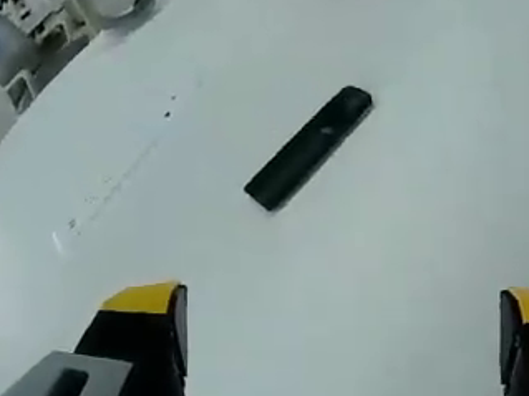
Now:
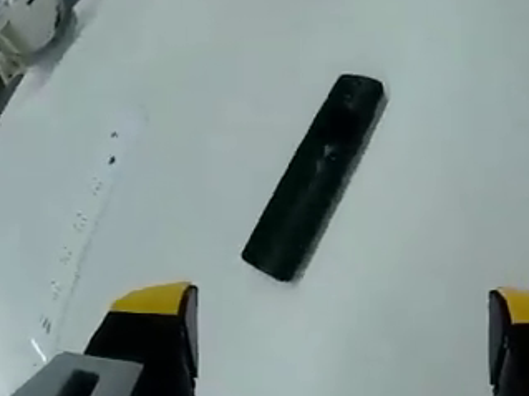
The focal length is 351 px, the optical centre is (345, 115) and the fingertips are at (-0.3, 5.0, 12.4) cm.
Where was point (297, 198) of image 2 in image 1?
[293, 159]
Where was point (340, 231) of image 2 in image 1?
[316, 186]
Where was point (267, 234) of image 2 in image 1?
[266, 178]
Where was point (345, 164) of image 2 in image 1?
[331, 143]
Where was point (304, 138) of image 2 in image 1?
[309, 121]
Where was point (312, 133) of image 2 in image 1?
[315, 119]
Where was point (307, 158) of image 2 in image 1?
[307, 134]
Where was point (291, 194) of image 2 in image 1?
[289, 156]
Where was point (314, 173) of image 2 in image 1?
[309, 145]
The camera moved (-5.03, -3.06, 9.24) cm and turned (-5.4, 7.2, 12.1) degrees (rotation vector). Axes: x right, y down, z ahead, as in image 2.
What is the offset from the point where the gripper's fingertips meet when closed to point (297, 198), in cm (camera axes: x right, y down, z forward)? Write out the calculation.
Match in image 1: (293, 159)
Lens distortion: small
Without the rotation = (293, 159) rotated by (5.4, -7.2, -12.1) degrees = (255, 141)
Parallax in y = 141 - 198 = -57 px
Pixels from centre = 141 - 115 = 26 px
Depth = (focal length * move down - pixels from centre * move ahead) / parallax = (351 * (-3.06) - 26 * 9.24) / (-57) = (-1074.06 - 240.24) / (-57) = -1314.3 / (-57) = 23.1 cm
Right of the camera ≈ -3.2 cm
Down from the camera ≈ 5.6 cm
From the fingertips = (right, down, depth) - fingertips = (-3.2, 5.6, 23.1) - (-0.3, 5.0, 12.4) = (-2.9, 0.6, 10.7) cm
Between the fingers? no
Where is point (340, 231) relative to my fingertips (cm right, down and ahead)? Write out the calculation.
Match in image 1: (316, 186)
Lens distortion: small
Without the rotation = (316, 186) rotated by (5.4, -7.2, -12.1) degrees = (284, 162)
Parallax in y = 162 - 231 = -69 px
Pixels from centre = 162 - 115 = 47 px
Depth = (focal length * move down - pixels from centre * move ahead) / parallax = (351 * (-3.06) - 47 * 9.24) / (-69) = (-1074.06 - 434.28) / (-69) = -1508.34 / (-69) = 21.9 cm
Right of the camera ≈ -0.3 cm
Down from the camera ≈ 7.5 cm
From the fingertips = (right, down, depth) - fingertips = (-0.3, 7.5, 21.9) - (-0.3, 5.0, 12.4) = (0.0, 2.5, 9.5) cm
Between the fingers? no
